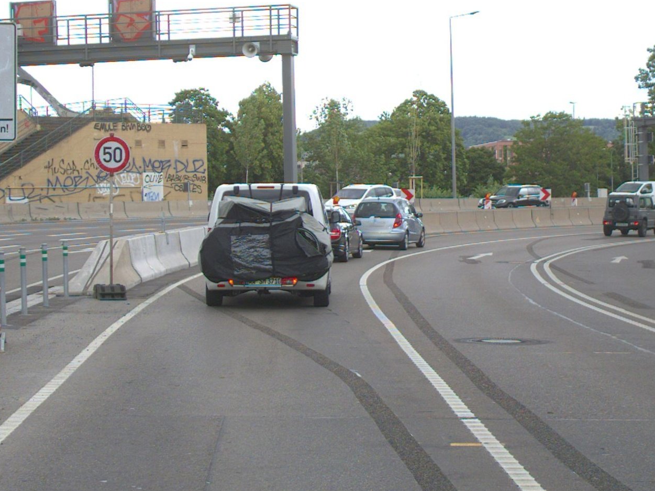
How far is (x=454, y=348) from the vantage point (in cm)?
2008

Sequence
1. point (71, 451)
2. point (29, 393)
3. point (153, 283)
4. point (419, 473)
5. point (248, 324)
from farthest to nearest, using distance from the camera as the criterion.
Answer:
point (153, 283) → point (248, 324) → point (29, 393) → point (71, 451) → point (419, 473)

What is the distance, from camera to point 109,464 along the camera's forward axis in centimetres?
1098

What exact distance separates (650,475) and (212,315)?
15.2 meters

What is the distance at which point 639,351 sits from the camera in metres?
20.3

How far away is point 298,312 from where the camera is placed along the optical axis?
26568mm

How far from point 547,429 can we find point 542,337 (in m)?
9.22

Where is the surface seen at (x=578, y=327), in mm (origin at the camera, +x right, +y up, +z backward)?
(3383, -1100, -24210)

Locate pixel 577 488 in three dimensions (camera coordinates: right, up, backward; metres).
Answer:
(1.41, -1.36, -10.18)

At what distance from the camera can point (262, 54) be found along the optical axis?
56.2 metres

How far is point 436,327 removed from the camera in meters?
23.9

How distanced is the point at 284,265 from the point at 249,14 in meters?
33.6

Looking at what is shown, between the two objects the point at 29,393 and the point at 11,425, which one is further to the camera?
the point at 29,393

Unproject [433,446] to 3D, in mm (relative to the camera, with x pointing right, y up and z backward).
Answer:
(706, -1328, -11931)

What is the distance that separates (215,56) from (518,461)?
46.7 meters

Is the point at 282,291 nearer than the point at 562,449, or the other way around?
the point at 562,449

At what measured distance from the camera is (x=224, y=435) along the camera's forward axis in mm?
12452

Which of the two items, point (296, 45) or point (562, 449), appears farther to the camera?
point (296, 45)

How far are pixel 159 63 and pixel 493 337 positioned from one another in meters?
37.4

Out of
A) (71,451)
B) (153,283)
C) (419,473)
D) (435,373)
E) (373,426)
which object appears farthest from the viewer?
(153,283)

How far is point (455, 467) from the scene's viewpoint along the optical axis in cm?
1104

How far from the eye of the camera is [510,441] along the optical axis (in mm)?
12308

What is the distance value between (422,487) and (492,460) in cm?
128
